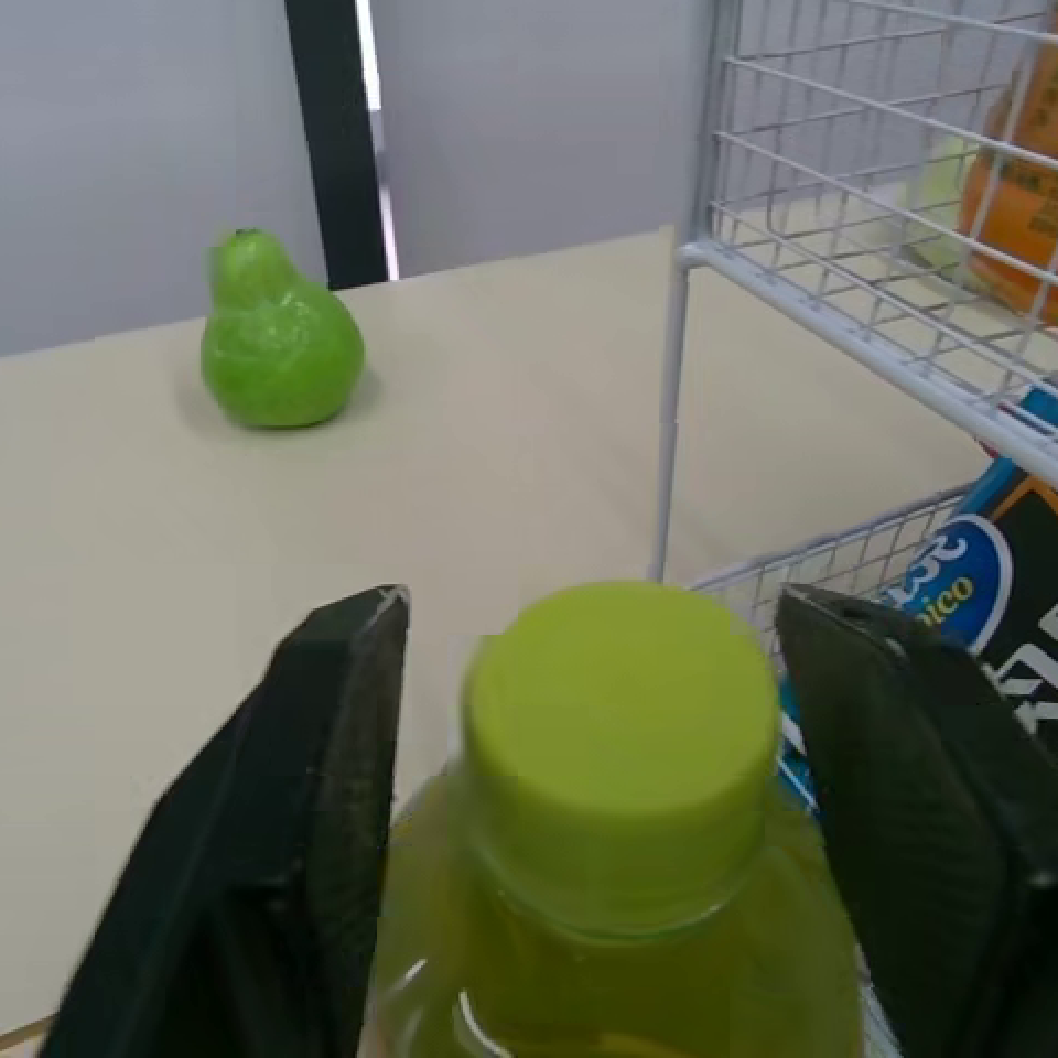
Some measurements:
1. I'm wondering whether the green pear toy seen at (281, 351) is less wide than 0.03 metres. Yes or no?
no
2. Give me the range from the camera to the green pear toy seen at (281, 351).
I'd say 383 millimetres.
